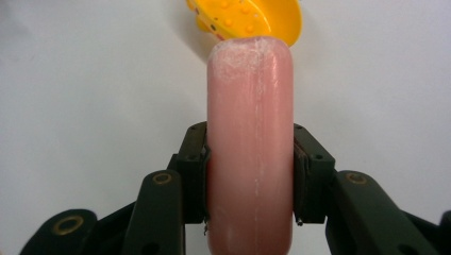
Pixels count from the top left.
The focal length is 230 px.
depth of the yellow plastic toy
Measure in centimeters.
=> 19.7 cm.
